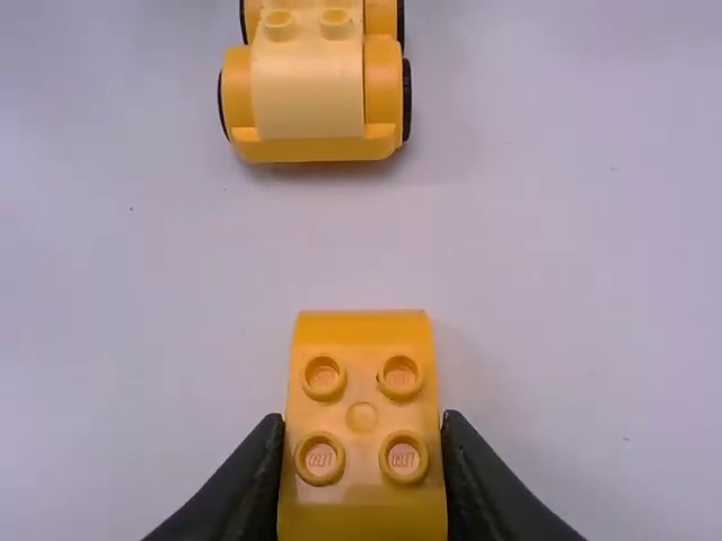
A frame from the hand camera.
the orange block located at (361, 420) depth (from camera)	0.087 m
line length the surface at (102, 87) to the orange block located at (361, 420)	0.179 m
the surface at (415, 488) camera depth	0.082 m
